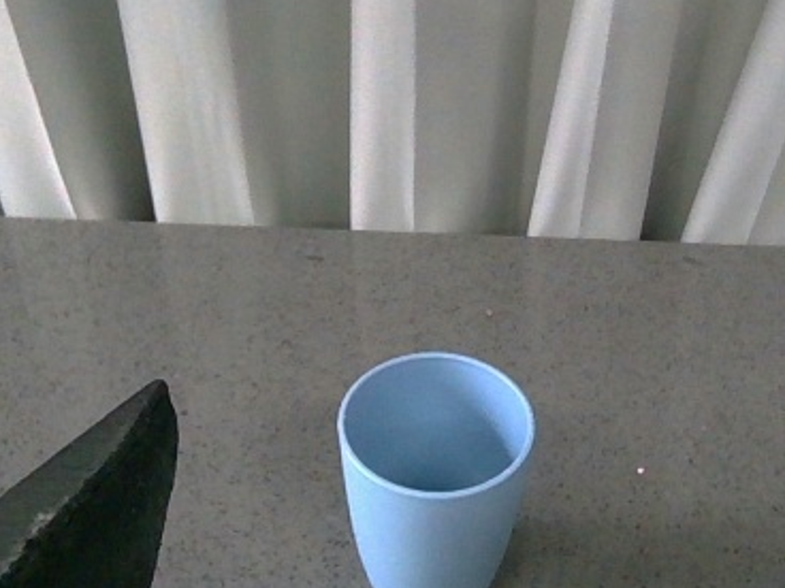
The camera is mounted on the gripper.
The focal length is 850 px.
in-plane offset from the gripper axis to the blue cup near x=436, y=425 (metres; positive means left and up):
(+0.011, -0.203)
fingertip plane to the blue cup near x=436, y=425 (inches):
8.6
